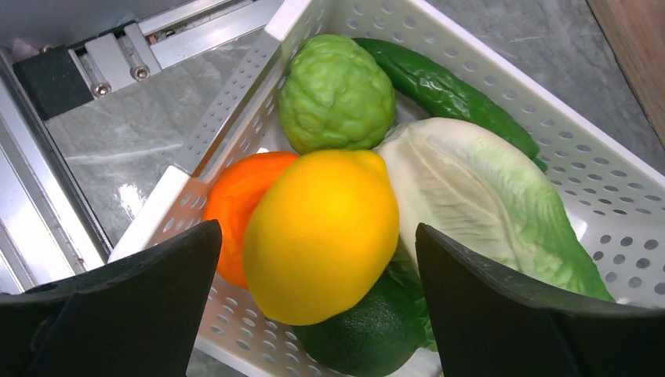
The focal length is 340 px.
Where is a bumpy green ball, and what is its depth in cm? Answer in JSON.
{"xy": [338, 92], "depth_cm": 17.8}
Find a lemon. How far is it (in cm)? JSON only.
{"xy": [321, 235], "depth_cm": 14.2}
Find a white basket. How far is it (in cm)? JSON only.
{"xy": [610, 188], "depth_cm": 22.7}
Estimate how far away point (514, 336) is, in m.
0.070
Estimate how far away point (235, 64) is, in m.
0.244
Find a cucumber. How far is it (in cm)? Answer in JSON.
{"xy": [446, 97], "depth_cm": 20.4}
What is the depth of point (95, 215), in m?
0.225
